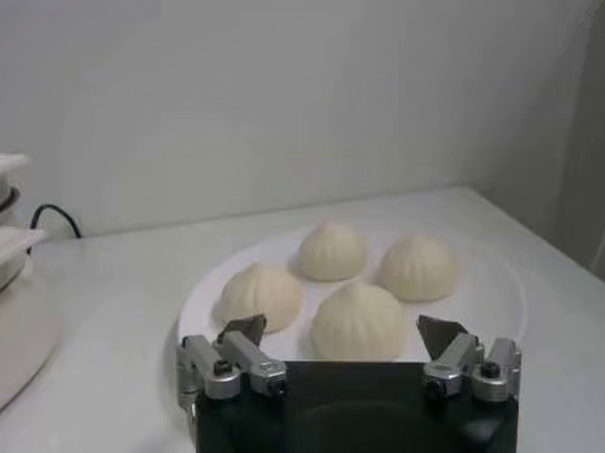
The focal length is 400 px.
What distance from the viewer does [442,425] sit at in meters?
0.13

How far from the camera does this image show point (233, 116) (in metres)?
0.63

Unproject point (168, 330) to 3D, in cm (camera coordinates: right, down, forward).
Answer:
(-13.6, 10.6, 41.6)

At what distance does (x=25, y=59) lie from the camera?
0.59m

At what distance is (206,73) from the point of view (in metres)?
0.60

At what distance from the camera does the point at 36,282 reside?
38.7cm

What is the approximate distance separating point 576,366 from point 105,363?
40.3 cm

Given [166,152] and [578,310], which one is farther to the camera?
[166,152]

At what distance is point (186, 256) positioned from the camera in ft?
1.87

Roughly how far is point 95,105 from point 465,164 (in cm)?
59.9

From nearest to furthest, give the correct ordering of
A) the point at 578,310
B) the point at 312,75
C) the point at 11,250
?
1. the point at 11,250
2. the point at 578,310
3. the point at 312,75

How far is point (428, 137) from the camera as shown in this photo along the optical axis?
2.174 ft

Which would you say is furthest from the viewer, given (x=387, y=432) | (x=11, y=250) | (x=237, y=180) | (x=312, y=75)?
(x=237, y=180)

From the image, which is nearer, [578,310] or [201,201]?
[578,310]

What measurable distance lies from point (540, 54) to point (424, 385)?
668 millimetres

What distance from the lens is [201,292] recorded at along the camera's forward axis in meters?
0.42

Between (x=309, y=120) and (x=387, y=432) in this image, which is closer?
(x=387, y=432)

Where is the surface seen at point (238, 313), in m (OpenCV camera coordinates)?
(-0.057, 0.078, 0.367)

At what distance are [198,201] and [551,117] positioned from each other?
0.61 meters

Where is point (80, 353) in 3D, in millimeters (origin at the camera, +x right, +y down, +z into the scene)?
(-214, 123, 399)

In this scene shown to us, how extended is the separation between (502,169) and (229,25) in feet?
1.66

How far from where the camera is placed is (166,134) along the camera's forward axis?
636mm

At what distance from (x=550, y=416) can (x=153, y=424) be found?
286 millimetres
